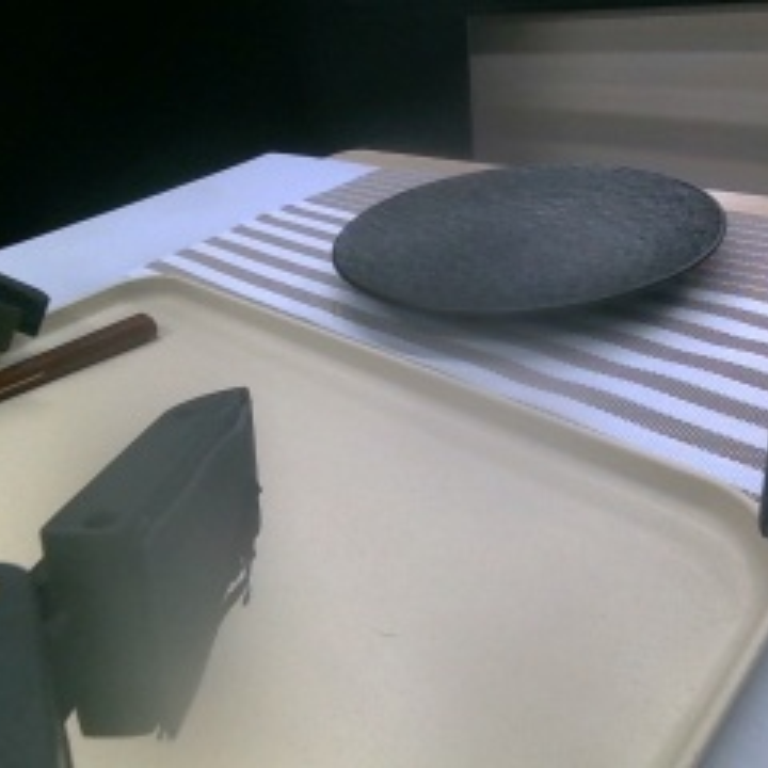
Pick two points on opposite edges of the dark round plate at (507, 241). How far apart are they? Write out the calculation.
True size ≈ 20.1 cm
Opposite edges: (333, 257), (725, 221)
Size in the image = √((725 − 333)² + (257 − 221)²) = 394 px
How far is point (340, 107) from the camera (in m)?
1.14
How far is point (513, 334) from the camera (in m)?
0.32
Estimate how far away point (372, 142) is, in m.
1.23
